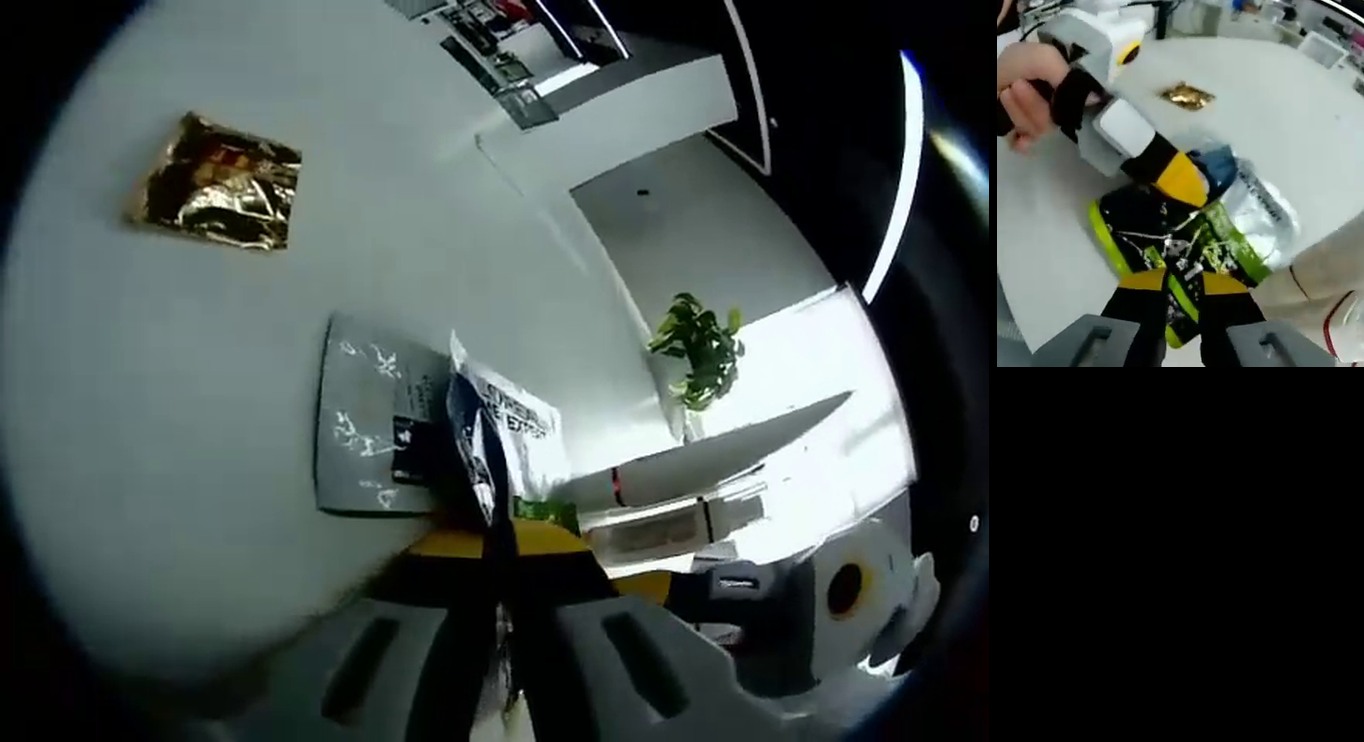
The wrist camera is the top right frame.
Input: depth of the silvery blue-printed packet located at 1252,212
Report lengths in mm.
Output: 159 mm
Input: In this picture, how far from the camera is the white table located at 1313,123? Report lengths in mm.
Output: 277 mm
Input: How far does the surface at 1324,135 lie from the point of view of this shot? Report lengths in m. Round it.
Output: 0.26 m
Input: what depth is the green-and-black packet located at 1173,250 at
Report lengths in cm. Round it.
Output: 13 cm
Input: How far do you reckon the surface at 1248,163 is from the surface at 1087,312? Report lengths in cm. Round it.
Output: 19 cm
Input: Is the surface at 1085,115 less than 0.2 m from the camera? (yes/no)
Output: yes
